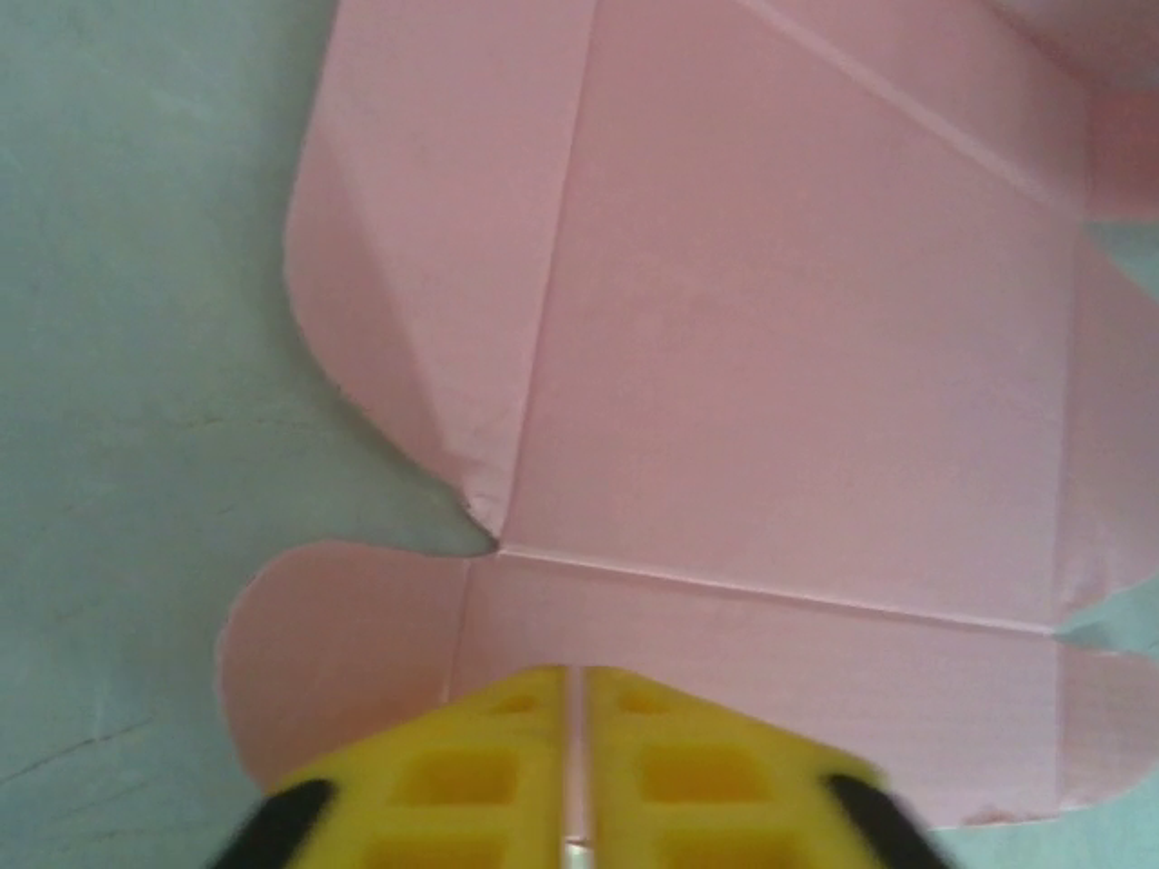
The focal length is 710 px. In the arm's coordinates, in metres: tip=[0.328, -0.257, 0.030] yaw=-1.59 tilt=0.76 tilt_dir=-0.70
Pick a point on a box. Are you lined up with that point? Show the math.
Box: at (777, 362)
Where the gripper would land if it went straight down: (543, 692)
Error right in the image ≈ 0.044 m
Error up in the image ≈ 0.051 m
Image right, in the arm's axes = (cos(yaw), sin(yaw)) = (cos(-1.59), sin(-1.59)) = (-0.019, -1.000)
Image up, in the arm's axes = (-sin(yaw), cos(yaw)) = (1.000, -0.019)
Move = error right × image right + error up × image up = 0.044 × (-0.019, -1.000) + 0.051 × (1.000, -0.019) = (0.050, -0.045) m
New position = tip + move = (0.328, -0.257) + (0.050, -0.045) = (0.378, -0.302) m
Distance to move = √(0.050² + (-0.045)²) = 0.067 m
Lined up (within 0.02 m)? 0.067 ≥ 0.02, so no
